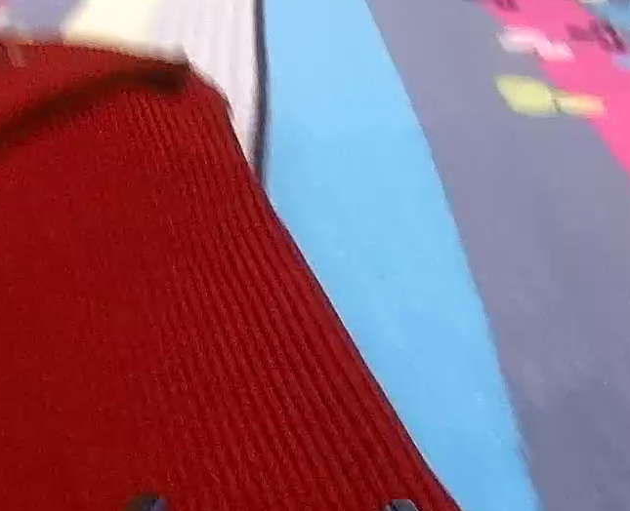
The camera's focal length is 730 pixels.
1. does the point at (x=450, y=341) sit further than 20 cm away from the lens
yes
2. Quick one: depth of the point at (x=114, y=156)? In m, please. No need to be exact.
0.39 m
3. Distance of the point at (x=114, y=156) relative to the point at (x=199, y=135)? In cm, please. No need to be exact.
5 cm
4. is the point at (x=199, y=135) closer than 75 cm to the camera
yes
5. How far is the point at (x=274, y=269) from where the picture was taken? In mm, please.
326 mm
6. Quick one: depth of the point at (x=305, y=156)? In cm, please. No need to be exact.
45 cm
